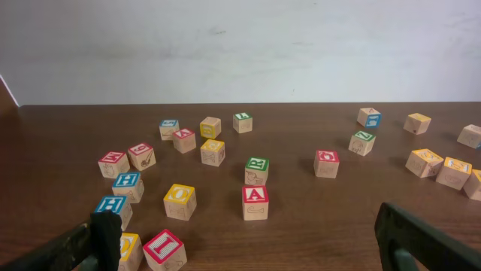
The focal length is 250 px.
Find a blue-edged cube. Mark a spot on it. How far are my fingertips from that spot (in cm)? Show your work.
Where the fingertips would meet: pixel (238, 222), depth ≈ 9.5 cm
Blue-edged cube: pixel (128, 187), depth ≈ 31.2 cm
Ahead = object depth − fingertip depth = 31.2 − 9.5 = 21.7 cm
Right of the fingertips ≈ -14.4 cm
Down from the fingertips ≈ 3.2 cm
Total distance = √(ahead² + right² + down²) = √(21.7² + (-14.4)² + 3.2²) = 26.2 cm
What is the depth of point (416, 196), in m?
0.336
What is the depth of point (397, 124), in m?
0.522
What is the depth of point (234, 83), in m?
0.600
